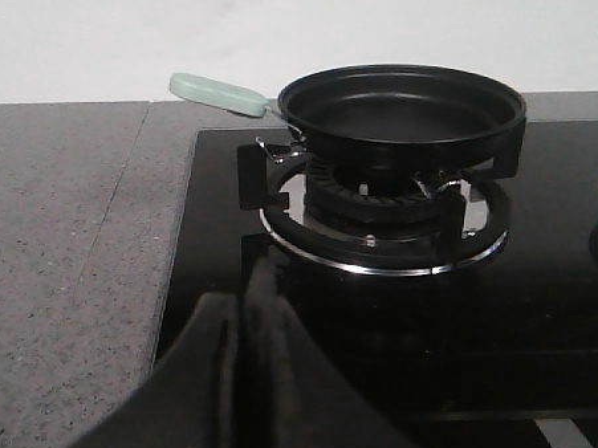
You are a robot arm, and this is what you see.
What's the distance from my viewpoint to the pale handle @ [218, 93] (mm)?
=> 394
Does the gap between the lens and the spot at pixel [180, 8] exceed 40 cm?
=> yes
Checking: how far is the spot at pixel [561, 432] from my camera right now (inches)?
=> 12.3
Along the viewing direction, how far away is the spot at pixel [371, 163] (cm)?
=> 38.8
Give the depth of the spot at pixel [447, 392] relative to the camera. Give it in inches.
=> 13.1
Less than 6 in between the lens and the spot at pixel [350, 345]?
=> no
